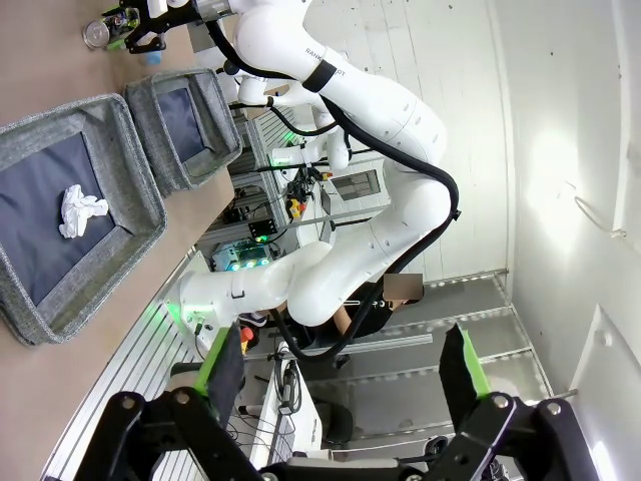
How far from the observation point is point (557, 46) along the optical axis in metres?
1.718

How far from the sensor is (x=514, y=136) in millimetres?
2900

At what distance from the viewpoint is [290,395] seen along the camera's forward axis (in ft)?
3.819

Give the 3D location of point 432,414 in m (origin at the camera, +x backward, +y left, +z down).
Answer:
(-3.109, -1.017, 1.601)

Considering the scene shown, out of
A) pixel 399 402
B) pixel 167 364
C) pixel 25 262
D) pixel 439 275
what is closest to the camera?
pixel 25 262

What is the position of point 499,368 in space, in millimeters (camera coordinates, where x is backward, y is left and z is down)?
(-3296, -1784, 1253)

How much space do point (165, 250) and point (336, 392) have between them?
10.937 feet

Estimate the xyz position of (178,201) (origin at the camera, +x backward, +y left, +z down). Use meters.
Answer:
(-0.690, 0.295, -0.089)

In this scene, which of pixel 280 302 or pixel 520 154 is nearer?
pixel 280 302

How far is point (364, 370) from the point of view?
12.260 feet

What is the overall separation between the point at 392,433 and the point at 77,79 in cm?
347.4

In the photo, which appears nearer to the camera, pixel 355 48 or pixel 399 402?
pixel 355 48

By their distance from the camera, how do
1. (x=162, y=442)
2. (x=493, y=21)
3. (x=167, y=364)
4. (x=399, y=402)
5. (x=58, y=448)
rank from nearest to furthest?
(x=162, y=442) < (x=58, y=448) < (x=167, y=364) < (x=493, y=21) < (x=399, y=402)

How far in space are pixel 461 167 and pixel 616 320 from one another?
2030 millimetres

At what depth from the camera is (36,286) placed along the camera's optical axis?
1.071 feet

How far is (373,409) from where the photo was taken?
333.7cm

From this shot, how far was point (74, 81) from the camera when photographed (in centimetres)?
40.8

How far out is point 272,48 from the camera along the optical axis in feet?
1.368

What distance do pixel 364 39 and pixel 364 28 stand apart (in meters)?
0.101

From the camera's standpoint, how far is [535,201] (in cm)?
278.7

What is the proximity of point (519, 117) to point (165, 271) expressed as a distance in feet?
10.087

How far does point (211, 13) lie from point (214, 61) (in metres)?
1.172
